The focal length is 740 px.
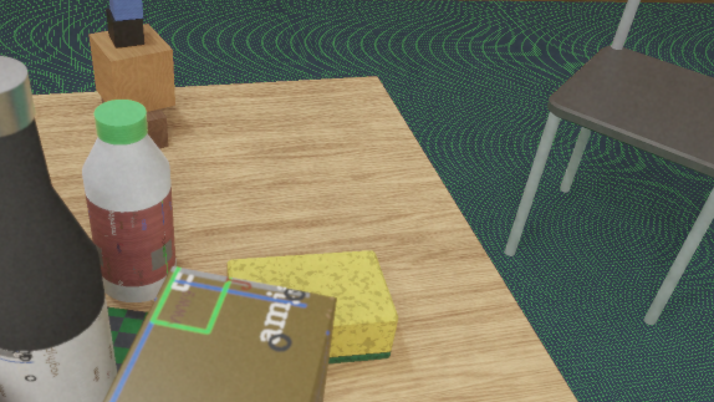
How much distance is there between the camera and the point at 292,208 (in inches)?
23.38

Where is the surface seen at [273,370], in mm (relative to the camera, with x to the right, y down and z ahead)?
(-29, 59, 255)

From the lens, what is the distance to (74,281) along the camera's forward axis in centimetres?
30.6

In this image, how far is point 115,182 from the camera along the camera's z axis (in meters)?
0.436

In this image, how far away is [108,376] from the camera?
0.356 metres

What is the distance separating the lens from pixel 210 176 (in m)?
0.616

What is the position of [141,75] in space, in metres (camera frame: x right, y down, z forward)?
(-0.177, -0.103, 0.605)

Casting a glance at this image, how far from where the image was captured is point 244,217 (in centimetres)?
57.8

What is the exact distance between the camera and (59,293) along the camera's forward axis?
0.301 metres

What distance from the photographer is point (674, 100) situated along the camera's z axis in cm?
180.8

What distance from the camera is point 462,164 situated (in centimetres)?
233.1
